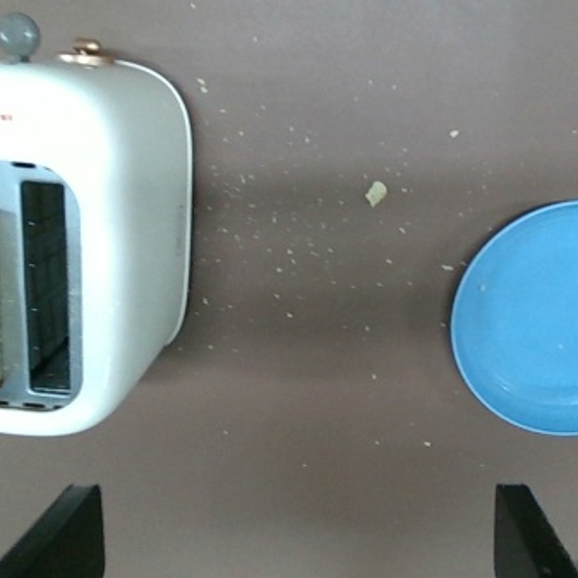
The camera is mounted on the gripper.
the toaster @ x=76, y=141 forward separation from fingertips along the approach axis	200 mm
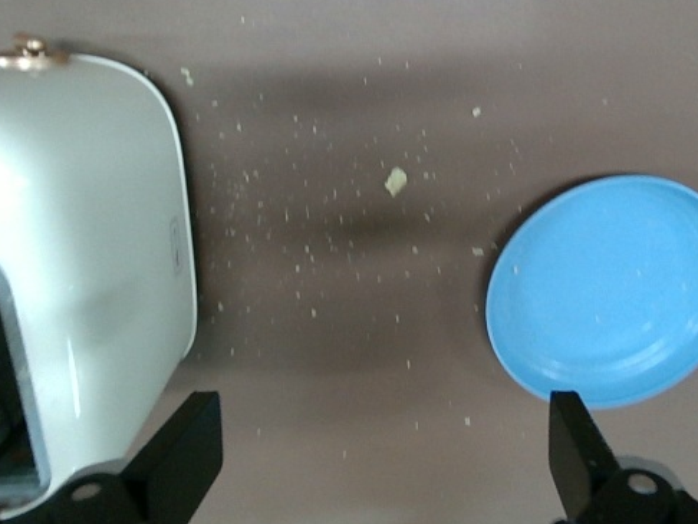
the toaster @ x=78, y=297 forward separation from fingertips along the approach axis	85 mm
